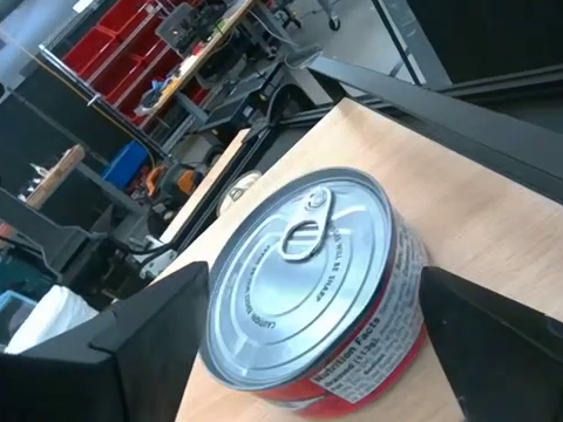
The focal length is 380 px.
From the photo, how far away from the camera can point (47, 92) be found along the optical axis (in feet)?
11.489

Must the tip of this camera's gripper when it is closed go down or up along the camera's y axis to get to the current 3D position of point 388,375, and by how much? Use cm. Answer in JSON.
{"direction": "down", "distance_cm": 3.1}

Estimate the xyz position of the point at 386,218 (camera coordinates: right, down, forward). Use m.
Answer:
(0.032, 0.002, 0.115)

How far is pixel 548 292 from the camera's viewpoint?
0.335 ft

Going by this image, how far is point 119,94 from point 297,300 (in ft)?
12.919

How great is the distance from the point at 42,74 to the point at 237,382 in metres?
4.225

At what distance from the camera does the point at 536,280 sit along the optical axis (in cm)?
10.6

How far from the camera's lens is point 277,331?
118mm

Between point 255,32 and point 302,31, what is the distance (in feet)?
1.981

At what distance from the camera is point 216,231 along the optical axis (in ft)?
0.856

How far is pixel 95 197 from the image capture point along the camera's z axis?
309.8 cm

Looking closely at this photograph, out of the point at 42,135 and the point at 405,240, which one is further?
the point at 42,135

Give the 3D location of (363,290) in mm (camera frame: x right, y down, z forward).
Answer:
(22, 22, 105)

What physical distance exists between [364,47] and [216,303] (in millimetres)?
3054

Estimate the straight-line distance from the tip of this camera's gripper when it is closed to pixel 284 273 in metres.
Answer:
0.027

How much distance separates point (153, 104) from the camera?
3.265 metres

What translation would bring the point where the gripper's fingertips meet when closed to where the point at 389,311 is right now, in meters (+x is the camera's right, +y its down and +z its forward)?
(0.021, 0.010, 0.001)

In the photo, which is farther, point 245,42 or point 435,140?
point 245,42

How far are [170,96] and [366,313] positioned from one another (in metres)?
3.261

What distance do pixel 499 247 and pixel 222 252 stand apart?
10.8 cm

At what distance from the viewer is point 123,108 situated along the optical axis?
358.6 cm

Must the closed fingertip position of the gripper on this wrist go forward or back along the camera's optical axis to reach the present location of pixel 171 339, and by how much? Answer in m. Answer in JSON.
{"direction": "back", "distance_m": 0.031}

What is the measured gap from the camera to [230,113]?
2.230m

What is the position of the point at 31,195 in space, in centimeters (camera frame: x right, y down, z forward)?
(-157.5, -10.0, 236.6)

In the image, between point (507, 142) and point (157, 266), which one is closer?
point (507, 142)

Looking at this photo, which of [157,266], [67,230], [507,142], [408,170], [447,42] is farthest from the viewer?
[447,42]

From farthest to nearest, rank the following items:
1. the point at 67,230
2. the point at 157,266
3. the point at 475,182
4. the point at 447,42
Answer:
the point at 447,42 → the point at 157,266 → the point at 67,230 → the point at 475,182
